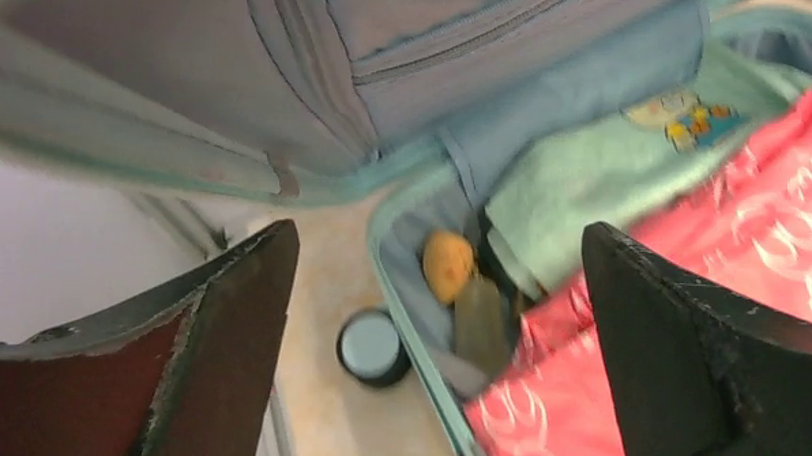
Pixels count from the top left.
Q: Where's the black wheel near [369, 346] relative to the claw, left or right? Format: JSON
A: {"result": "left"}
Q: Give me the depth of the black wheel near [369, 346]. Measure in centimetres. Format: JSON
A: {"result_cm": 42.5}
